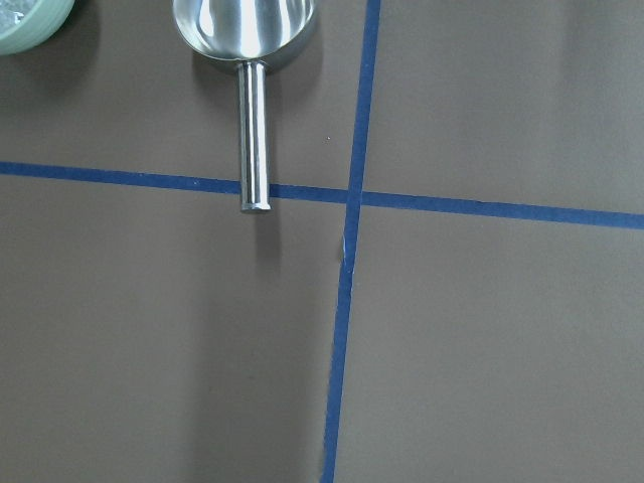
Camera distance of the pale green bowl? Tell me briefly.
In camera coordinates, the pale green bowl has a depth of 310 mm.

